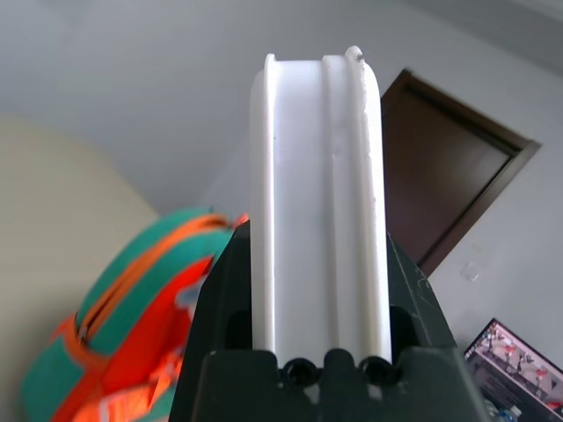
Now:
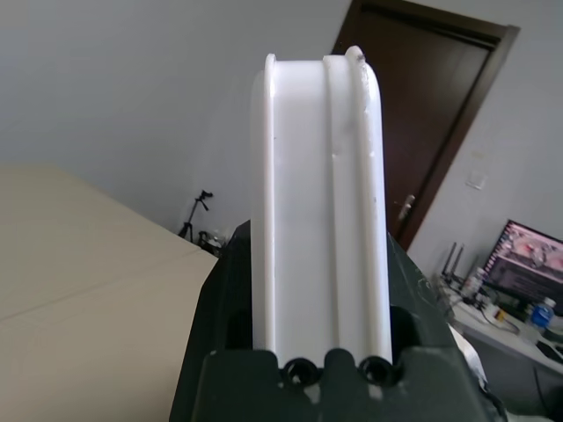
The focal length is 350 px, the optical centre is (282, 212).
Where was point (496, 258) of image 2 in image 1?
[473, 353]
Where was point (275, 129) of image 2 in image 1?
moved
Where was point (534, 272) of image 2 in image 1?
[507, 377]
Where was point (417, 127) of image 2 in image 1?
[427, 207]
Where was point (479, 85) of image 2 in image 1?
[493, 185]
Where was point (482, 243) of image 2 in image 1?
[464, 334]
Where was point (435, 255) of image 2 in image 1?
hidden
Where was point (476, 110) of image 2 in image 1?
[485, 206]
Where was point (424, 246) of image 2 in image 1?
hidden
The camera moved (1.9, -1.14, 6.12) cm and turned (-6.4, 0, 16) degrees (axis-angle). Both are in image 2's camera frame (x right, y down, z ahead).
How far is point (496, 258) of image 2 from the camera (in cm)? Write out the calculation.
Match in image 1: (473, 353)
Lens distortion: small
Corrected for the turn = (473, 353) rotated by (6.4, 0, -16) degrees = (493, 254)
Disparity in y = 254 − 258 = -4 px, too small to triangulate
Estimated depth ≈ 214.3 cm
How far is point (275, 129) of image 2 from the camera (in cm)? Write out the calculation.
Match in image 1: it moved, so can't triangulate
Estimated depth ≈ 7.8 cm
